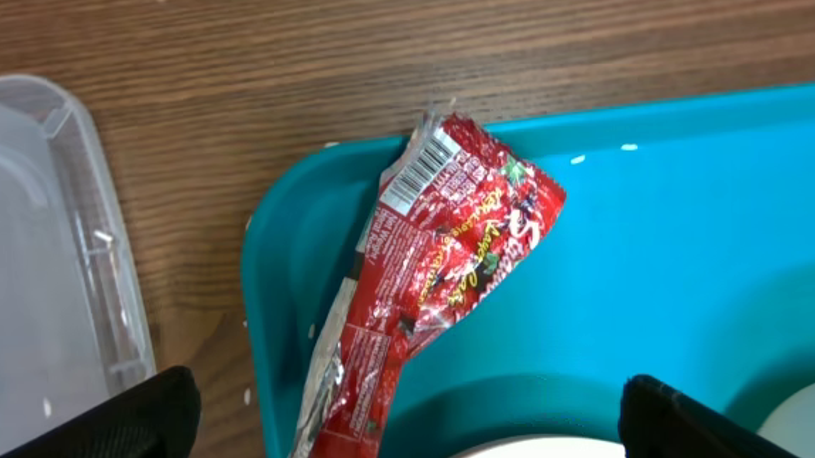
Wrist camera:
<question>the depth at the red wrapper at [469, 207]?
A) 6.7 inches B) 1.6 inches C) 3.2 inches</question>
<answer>A</answer>
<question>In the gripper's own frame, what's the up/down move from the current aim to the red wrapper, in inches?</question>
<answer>up 0.2 inches</answer>
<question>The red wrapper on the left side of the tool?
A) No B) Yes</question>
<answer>A</answer>
